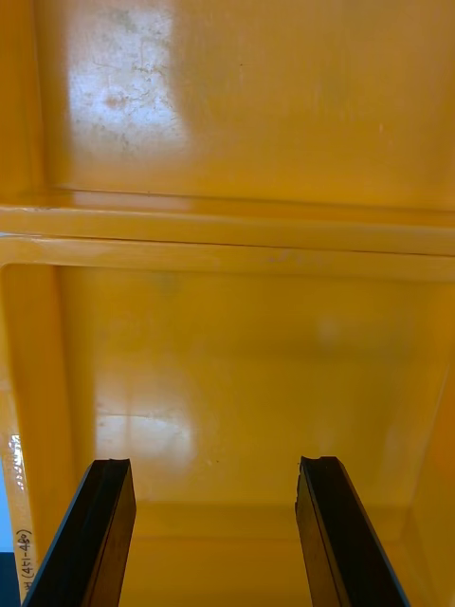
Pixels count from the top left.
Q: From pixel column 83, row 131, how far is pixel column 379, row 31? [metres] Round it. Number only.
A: 0.19
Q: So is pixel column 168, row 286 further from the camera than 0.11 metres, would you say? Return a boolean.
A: true
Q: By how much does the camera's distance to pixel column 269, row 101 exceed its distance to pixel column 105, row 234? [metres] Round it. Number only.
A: 0.04
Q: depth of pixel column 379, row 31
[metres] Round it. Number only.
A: 0.22
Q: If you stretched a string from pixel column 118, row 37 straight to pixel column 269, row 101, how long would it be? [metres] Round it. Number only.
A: 0.10
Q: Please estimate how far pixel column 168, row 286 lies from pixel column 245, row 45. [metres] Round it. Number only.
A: 0.16
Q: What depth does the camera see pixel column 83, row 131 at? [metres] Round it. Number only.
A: 0.24
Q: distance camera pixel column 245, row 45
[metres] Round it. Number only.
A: 0.22
